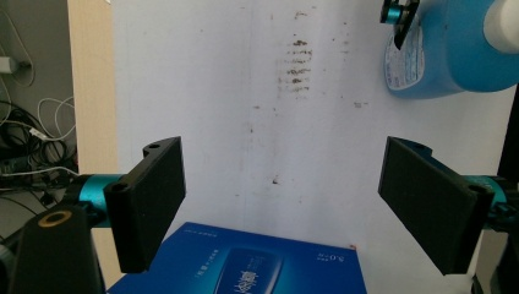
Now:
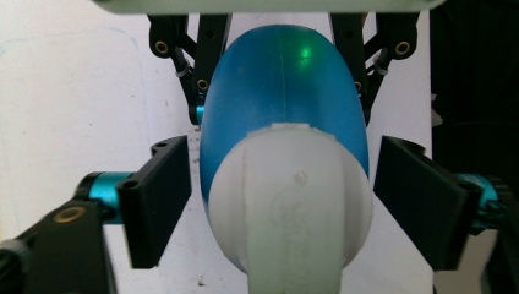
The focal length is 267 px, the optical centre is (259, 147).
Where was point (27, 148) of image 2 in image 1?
[145, 47]
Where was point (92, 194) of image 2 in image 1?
on the gripper
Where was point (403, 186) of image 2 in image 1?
on the gripper
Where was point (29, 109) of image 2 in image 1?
[152, 12]
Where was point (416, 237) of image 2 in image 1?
on the gripper
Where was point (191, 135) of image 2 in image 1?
[289, 48]
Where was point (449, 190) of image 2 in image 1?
on the gripper
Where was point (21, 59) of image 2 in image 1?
out of view
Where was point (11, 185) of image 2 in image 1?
[128, 78]
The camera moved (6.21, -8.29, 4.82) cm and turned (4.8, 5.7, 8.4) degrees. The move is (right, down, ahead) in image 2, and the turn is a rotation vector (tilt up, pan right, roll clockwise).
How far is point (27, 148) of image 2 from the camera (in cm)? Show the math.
Match in image 1: (145, 47)
Lens distortion: small
With the camera's turn undone = (145, 47) rotated by (-4.8, -5.7, -8.4) degrees = (103, 87)
Shift in x = 103 - 27 = 76 px
Pixels from centre = 103 - 259 = -156 px
Depth = (focal length * move right - pixels from centre * move ahead) / shift = (267 * 6.21 - (-156) * 4.82) / 76 = (1658.07 - (-751.92)) / 76 = 2409.99 / 76 = 31.7 cm
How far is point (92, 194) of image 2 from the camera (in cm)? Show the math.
Match in image 1: it moves with the camera, so can't triangulate
Depth by eye ~ 9.3 cm
